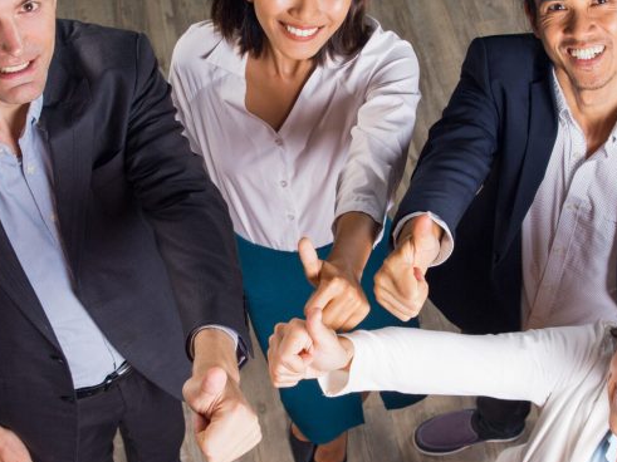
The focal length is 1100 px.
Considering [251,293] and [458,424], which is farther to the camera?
[458,424]

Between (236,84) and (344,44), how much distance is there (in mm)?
228

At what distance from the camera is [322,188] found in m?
2.20

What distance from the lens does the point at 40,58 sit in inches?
67.2

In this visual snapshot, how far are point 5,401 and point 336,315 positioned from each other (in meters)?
0.80

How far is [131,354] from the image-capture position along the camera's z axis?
2.14m

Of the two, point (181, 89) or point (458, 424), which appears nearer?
point (181, 89)

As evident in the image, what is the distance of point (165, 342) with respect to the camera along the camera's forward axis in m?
2.19

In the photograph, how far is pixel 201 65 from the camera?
218 centimetres

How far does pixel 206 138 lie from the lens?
7.24ft

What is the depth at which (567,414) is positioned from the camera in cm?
193

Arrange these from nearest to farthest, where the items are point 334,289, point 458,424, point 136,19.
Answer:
point 334,289
point 458,424
point 136,19

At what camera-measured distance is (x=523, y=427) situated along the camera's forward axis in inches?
120

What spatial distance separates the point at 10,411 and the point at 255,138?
73cm

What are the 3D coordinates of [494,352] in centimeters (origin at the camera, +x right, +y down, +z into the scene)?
(33, 21, 190)

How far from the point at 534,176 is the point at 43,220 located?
869 millimetres

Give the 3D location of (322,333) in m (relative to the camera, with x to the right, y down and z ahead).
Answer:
(0.02, 0.16, 1.68)

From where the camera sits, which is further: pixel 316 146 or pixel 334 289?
pixel 316 146

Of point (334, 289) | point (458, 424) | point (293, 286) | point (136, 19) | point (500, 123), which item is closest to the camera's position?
point (334, 289)

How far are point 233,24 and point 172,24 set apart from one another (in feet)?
6.18

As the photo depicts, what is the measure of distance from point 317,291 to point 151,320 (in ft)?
1.80

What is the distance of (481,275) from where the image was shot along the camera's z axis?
7.37ft

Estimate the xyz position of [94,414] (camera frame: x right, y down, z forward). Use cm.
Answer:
(-45, 39, 233)
